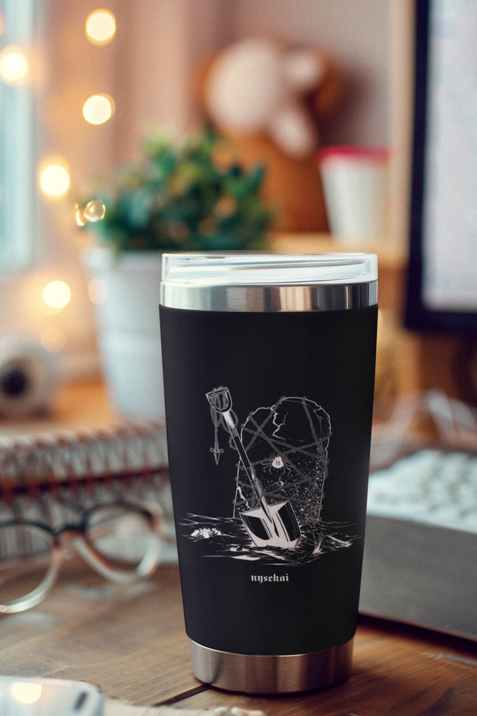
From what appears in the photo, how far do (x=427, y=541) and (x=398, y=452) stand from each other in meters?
0.23

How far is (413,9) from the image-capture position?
78cm

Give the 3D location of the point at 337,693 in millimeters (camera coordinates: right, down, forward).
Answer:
(35, 119, 306)

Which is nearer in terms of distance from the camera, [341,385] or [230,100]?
[341,385]

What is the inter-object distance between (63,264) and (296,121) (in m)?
0.37

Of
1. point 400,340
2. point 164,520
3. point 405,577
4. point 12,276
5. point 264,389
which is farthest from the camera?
point 12,276

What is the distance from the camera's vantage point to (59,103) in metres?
1.13

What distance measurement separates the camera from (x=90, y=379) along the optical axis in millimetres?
1125

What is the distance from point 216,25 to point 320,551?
3.81ft

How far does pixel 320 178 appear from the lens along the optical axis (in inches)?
48.5

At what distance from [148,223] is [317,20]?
61 centimetres

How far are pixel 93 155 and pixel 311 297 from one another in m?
0.98

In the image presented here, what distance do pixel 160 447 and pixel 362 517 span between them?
0.77 ft

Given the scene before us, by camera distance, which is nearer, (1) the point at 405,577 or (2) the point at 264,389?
(2) the point at 264,389

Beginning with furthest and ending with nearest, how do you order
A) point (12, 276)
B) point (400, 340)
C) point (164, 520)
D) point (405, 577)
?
point (12, 276)
point (400, 340)
point (164, 520)
point (405, 577)

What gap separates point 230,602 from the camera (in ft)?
0.95

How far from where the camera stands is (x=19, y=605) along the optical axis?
0.40 m

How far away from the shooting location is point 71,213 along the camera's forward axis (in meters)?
1.10

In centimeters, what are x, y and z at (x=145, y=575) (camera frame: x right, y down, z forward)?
(-5, 11, 43)

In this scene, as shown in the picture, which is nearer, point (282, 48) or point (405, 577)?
point (405, 577)

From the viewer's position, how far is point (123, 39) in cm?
119

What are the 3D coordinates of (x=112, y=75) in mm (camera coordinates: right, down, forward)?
(-177, -396, 1180)

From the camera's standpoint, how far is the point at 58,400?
943 millimetres
